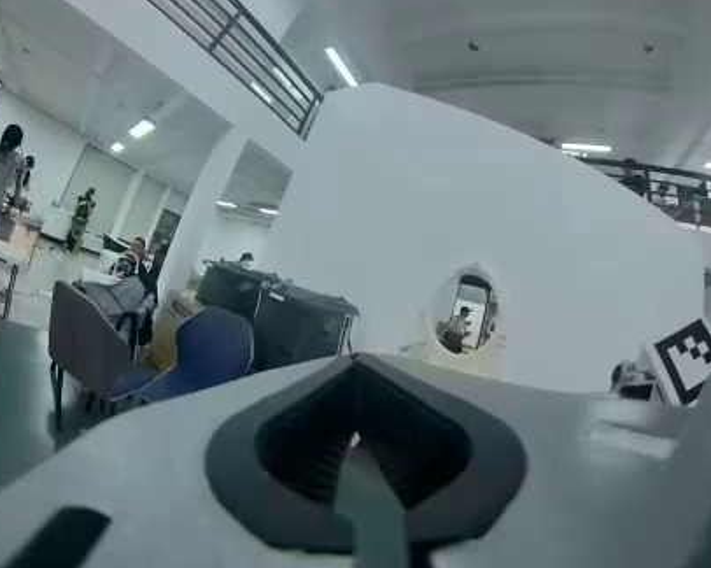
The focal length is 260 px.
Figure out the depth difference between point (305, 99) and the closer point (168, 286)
About 0.79 metres
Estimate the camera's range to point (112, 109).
About 2.41 metres
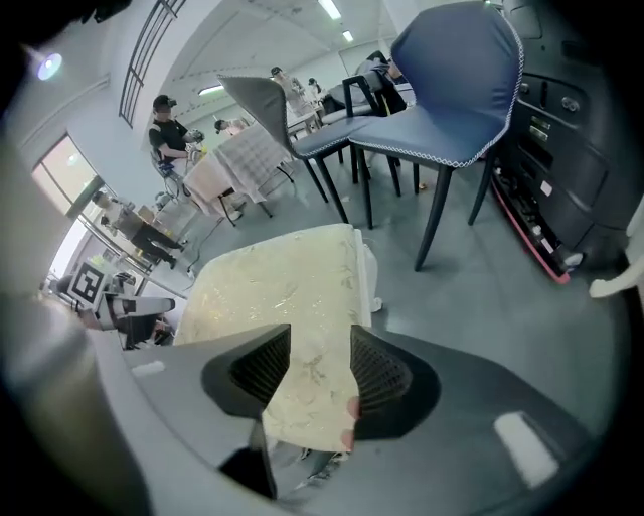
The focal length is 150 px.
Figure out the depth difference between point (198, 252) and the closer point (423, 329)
About 1.20 metres
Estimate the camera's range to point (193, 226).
About 2.46 metres
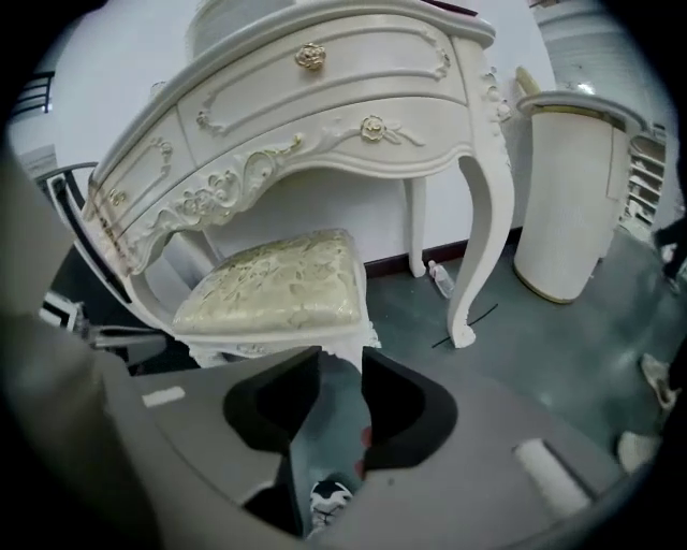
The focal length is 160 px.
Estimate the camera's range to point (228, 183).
About 0.18 metres
